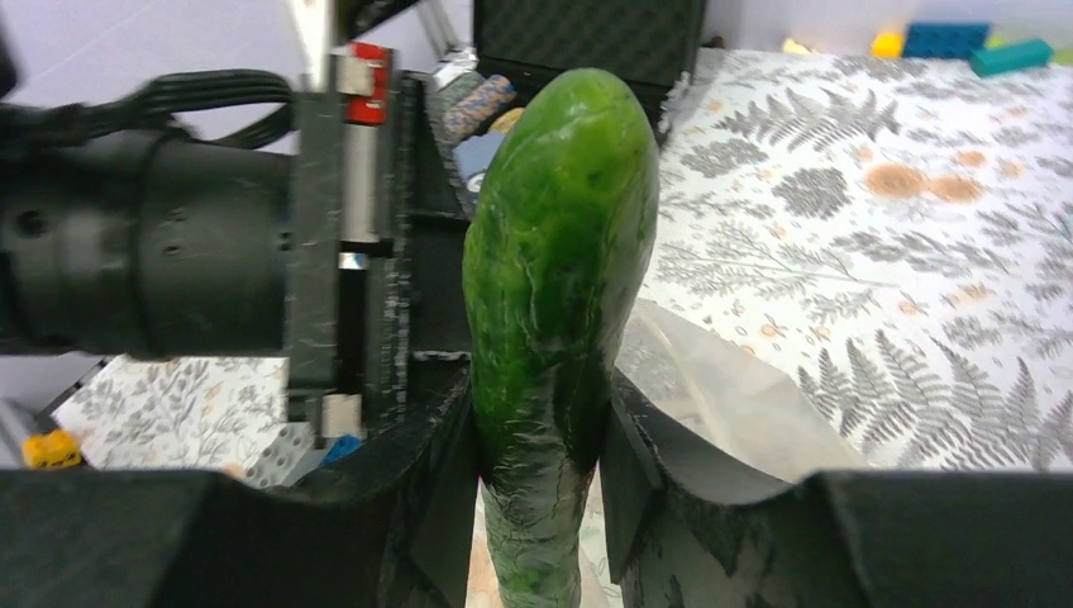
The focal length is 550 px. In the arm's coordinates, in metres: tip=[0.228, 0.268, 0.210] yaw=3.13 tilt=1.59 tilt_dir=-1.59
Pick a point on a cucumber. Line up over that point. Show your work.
Cucumber: pixel (561, 237)
Where the gripper would land: (648, 582)
Gap right in the picture ≈ 0.025 m (measured in the arm's xy plane; from this camera angle, the point appears left of the landing spot)
Gap up in the picture ≈ -0.030 m (measured in the arm's xy plane; from this camera angle, the point appears above the landing spot)
Picture right, in the arm's axes = (cos(yaw), sin(yaw)) = (cos(3.13), sin(3.13)) = (-1.000, 0.012)
Picture up, in the arm's axes = (-sin(yaw), cos(yaw)) = (-0.012, -1.000)
Move = gap right × picture right + gap up × picture up = 0.025 × (-1.000, 0.012) + (-0.030) × (-0.012, -1.000) = (-0.025, 0.030) m
Goal = tip + move = (0.228, 0.268) + (-0.025, 0.030) = (0.203, 0.298) m
Distance to move = √((-0.025)² + 0.030²) = 0.039 m
Lined up before moving (within 0.02 m)? 0.039 ≥ 0.02, so no
